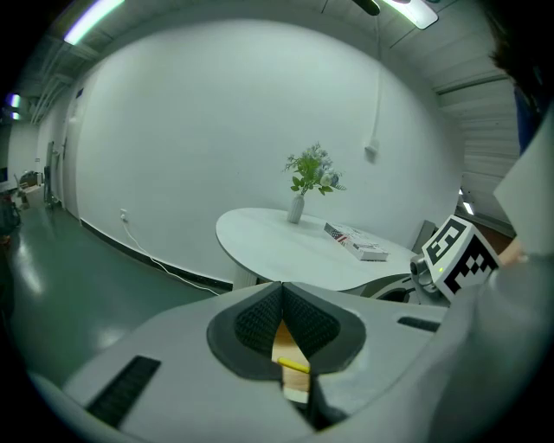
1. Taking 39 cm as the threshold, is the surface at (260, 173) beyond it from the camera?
Yes.
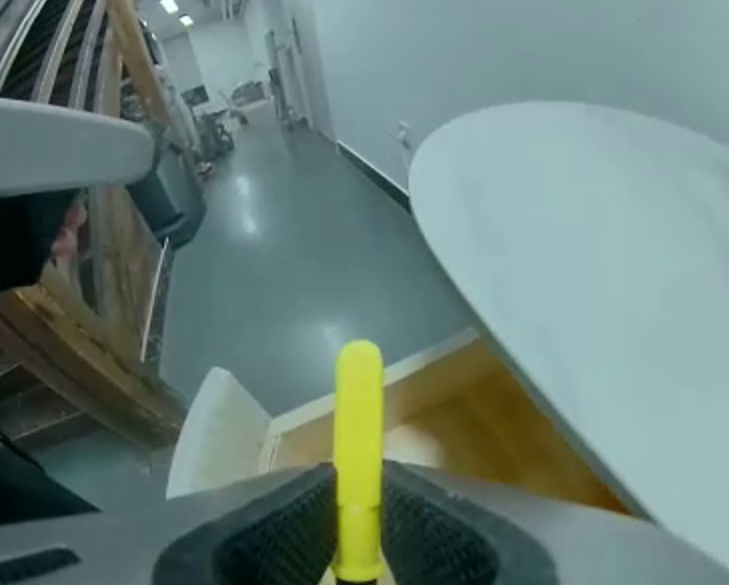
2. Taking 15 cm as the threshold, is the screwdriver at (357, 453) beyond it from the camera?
No.
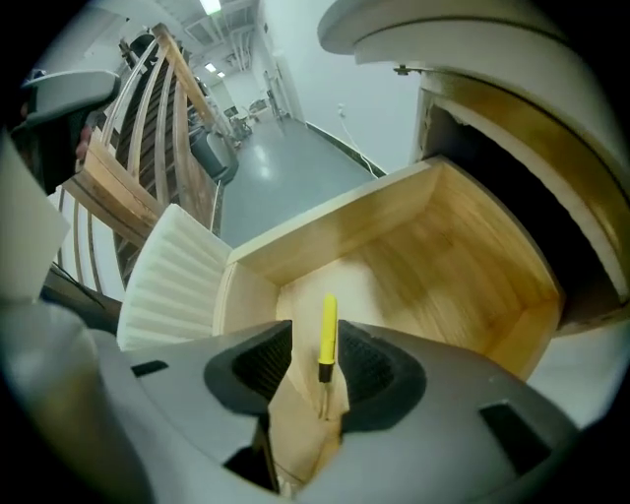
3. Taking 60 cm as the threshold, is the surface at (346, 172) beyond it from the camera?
Yes.
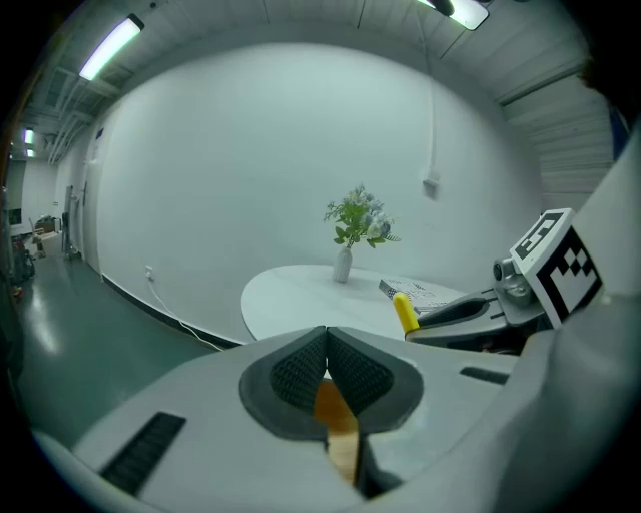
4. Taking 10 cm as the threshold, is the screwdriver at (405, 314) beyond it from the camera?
Yes.
